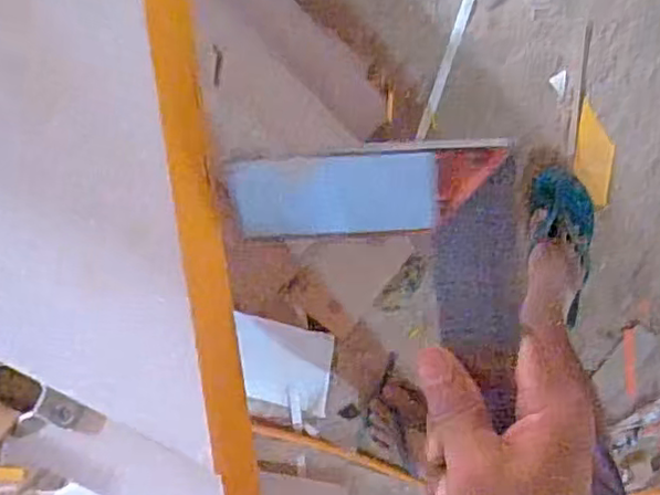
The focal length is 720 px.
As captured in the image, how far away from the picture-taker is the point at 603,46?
1.082 metres

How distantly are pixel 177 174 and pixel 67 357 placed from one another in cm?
10.0

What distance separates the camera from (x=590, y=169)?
3.615ft

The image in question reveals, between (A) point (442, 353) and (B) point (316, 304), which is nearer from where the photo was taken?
(A) point (442, 353)

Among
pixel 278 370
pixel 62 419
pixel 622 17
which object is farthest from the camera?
pixel 278 370

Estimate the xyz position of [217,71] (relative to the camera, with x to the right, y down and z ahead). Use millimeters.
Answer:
(-150, -247, 1096)

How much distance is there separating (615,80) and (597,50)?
0.055m

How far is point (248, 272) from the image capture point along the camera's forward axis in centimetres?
117.9

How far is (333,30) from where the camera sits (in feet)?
3.771

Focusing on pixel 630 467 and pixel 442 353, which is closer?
pixel 442 353

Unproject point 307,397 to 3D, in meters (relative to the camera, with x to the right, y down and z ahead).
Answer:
(-0.034, 0.252, 1.222)

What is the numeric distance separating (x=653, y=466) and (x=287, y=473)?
2.067 feet

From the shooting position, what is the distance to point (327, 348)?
1.193 metres

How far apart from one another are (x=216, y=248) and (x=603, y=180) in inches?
35.16

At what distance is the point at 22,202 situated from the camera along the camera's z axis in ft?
1.124

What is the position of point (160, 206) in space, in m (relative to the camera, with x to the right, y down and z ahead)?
(-0.070, -0.017, 0.331)

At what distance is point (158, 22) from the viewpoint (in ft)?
1.080

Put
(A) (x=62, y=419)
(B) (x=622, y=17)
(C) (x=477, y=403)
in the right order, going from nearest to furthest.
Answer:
(C) (x=477, y=403) → (A) (x=62, y=419) → (B) (x=622, y=17)

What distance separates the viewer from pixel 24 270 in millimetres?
349

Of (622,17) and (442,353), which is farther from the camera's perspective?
(622,17)

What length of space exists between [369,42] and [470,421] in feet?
3.014

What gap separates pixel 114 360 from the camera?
0.347 metres

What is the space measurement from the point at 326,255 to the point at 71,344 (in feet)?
2.648
